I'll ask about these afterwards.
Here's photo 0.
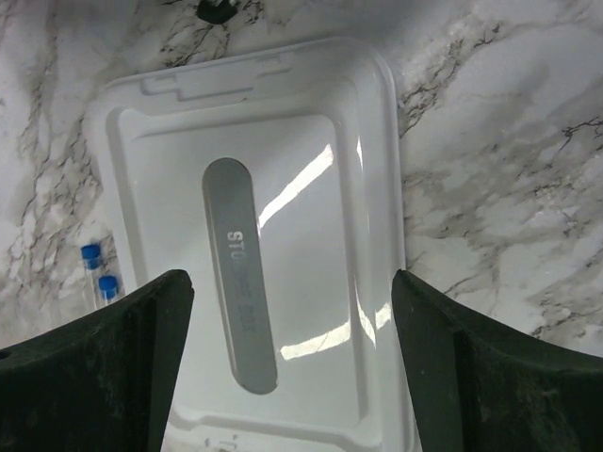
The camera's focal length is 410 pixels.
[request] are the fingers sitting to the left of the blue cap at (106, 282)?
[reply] No
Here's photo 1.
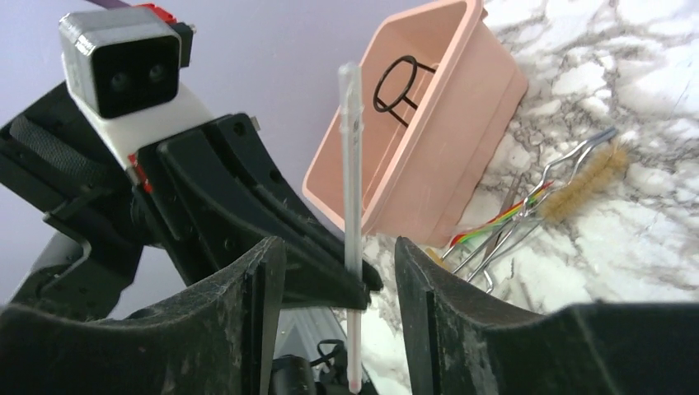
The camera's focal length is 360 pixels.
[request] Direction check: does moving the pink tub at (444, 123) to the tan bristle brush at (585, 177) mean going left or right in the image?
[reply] right
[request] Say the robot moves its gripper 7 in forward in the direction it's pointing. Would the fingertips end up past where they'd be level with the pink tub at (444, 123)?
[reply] No
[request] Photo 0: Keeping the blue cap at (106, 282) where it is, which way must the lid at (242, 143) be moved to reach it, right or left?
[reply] left
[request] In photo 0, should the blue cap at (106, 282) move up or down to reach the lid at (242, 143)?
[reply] up
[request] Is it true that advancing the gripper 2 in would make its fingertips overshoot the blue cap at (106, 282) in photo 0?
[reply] No
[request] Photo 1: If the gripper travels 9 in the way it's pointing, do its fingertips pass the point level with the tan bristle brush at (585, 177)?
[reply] Yes
